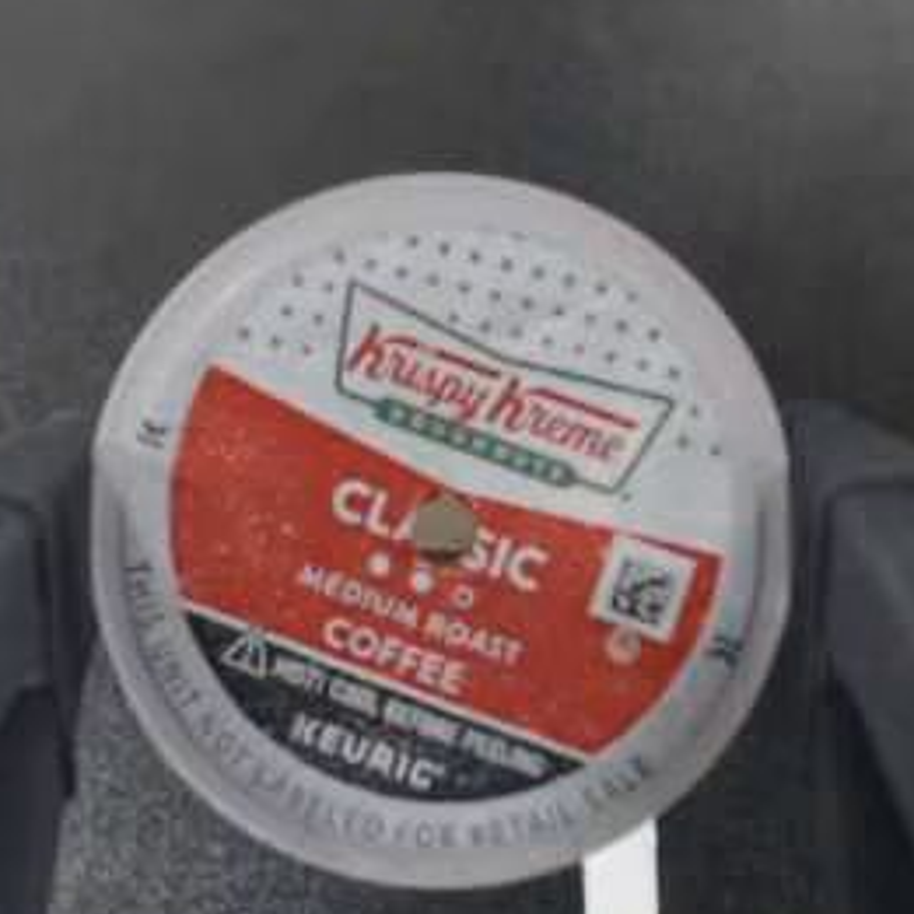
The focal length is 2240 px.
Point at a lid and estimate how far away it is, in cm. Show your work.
Pixel: (442, 499)
Endpoints: (441, 176), (441, 884)
Size in pixels = 884 - 176 = 708 px
Physical size: about 3.8 cm
Depth = focal length * physical size / size in pixels = 2240 * 3.8 / 708 = 12.0 cm
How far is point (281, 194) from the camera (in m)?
0.328
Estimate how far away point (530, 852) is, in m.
0.119
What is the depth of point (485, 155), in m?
0.332
